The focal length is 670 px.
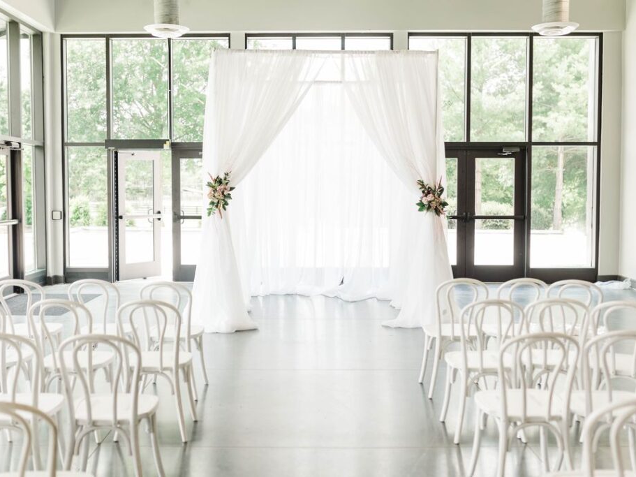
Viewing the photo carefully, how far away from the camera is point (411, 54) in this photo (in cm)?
771

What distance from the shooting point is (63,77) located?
10.2m

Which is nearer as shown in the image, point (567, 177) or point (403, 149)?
point (403, 149)

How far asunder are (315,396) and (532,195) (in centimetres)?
681

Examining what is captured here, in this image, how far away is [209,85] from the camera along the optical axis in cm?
738

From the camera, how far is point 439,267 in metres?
7.18

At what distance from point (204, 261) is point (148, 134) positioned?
13.0 feet

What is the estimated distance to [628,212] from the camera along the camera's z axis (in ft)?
33.0

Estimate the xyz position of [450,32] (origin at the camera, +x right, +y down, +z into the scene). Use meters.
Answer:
(2.02, -3.13, 10.22)

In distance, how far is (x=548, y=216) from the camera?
10.5m

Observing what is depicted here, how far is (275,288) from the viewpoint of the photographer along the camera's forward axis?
30.6 ft

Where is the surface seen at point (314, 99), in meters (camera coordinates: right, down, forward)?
(-0.05, -1.90, 9.20)

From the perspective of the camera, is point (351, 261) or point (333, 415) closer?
point (333, 415)

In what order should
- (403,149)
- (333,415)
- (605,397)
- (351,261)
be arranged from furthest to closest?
(351,261) → (403,149) → (333,415) → (605,397)

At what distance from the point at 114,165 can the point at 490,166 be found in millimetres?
5824

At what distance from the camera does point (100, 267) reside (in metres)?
10.6

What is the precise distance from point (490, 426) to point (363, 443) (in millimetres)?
860

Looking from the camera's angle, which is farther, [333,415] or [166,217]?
[166,217]

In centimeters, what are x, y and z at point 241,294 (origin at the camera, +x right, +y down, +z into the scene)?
(-81, 59, 716)

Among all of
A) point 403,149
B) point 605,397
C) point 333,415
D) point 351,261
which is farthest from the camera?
point 351,261

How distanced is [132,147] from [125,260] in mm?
1775

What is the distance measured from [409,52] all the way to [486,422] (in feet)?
15.8

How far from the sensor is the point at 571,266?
10.5m
